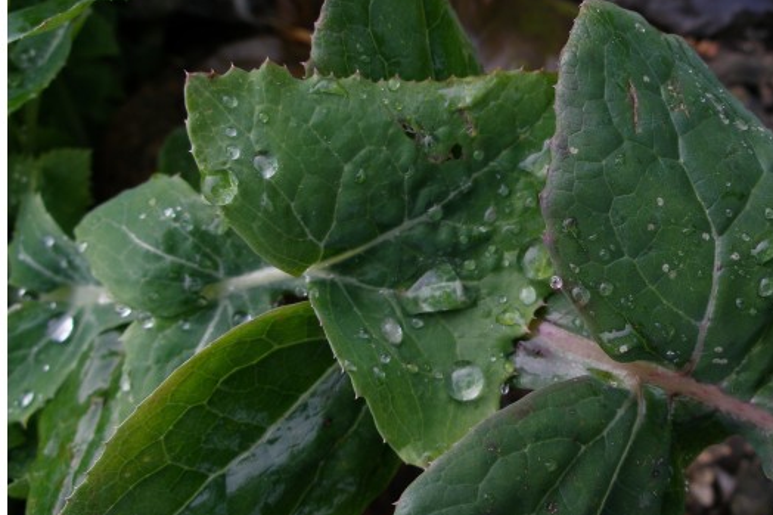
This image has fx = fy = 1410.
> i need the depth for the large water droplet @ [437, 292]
24 centimetres
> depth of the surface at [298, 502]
25 centimetres
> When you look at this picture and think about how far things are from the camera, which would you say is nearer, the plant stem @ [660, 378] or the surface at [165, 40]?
The plant stem @ [660, 378]
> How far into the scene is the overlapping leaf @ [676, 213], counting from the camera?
22 centimetres
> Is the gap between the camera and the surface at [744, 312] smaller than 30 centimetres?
Yes
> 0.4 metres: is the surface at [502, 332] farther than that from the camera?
No
